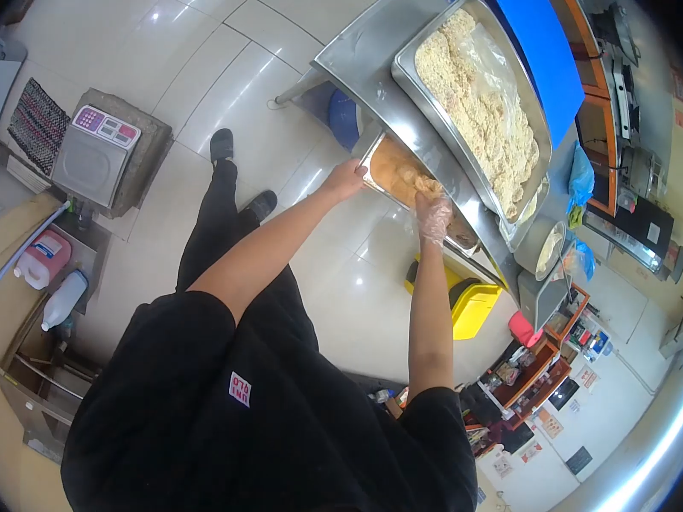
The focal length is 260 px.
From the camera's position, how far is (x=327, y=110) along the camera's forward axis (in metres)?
1.01

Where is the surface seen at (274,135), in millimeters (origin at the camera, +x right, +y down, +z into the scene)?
(-328, -600, 1179)

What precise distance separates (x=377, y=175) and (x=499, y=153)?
35.1 centimetres

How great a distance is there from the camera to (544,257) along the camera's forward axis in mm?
718

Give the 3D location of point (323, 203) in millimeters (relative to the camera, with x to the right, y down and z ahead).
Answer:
(-29, -86, 424)

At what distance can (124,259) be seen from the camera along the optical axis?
3.726ft

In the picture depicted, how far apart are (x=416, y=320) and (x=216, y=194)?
78.7 cm

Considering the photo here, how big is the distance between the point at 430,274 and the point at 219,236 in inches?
24.09

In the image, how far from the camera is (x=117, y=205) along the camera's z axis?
0.78 m

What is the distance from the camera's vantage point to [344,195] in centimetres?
45.2

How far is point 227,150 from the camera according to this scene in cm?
105.8

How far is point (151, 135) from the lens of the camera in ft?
2.34

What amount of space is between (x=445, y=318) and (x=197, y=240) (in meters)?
0.64

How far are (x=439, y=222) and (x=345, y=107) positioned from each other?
0.57m

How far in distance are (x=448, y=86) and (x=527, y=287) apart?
87.5 centimetres

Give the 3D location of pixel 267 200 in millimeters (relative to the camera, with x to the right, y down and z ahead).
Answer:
(-365, -278, 1255)

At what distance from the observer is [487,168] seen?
1.692 ft

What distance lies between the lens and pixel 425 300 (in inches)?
18.41
